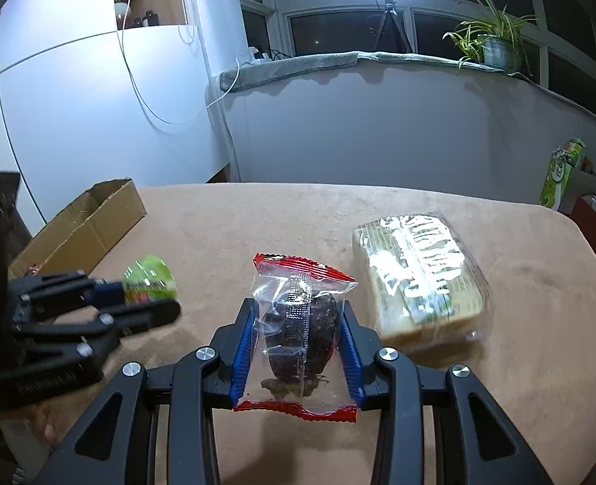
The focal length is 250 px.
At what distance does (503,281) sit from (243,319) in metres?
0.22

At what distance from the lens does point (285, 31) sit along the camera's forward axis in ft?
3.40

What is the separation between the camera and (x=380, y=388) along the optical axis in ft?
0.22

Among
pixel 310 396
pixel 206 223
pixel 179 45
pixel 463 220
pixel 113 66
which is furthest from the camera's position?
pixel 179 45

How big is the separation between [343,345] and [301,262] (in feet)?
0.17

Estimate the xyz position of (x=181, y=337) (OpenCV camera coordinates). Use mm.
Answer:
(-92, 75, 172)

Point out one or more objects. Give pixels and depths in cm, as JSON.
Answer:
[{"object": "open cardboard box", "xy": [85, 230], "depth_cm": 23.8}]

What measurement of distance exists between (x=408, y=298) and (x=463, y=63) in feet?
2.18

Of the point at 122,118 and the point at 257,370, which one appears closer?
the point at 257,370

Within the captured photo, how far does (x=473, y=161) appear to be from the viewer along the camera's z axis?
572 millimetres

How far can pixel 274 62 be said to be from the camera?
573 mm

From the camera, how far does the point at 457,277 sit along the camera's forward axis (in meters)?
0.14

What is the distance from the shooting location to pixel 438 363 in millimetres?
131

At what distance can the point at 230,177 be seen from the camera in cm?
86.9

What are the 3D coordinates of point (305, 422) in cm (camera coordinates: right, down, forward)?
(0.5, 10.4, 11.8)

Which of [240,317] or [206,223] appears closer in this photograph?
[240,317]

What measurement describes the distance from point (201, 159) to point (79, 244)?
53.6 cm

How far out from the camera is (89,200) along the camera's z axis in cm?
36.0
